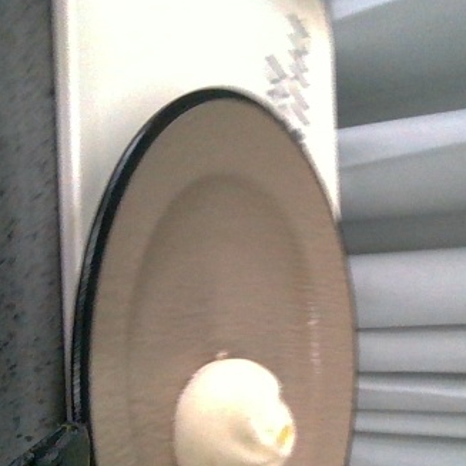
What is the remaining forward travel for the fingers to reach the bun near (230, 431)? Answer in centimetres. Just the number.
8.7

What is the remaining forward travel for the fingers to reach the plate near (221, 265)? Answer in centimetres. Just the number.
16.1

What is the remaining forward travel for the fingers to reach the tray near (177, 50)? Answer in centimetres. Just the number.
23.7

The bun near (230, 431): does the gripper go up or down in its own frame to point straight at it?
down

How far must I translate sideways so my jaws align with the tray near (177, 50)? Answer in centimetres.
5.2 left

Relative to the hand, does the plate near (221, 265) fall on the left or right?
left

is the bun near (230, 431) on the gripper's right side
no

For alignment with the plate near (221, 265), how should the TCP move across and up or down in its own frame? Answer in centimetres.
2.7 left, then 4.2 down

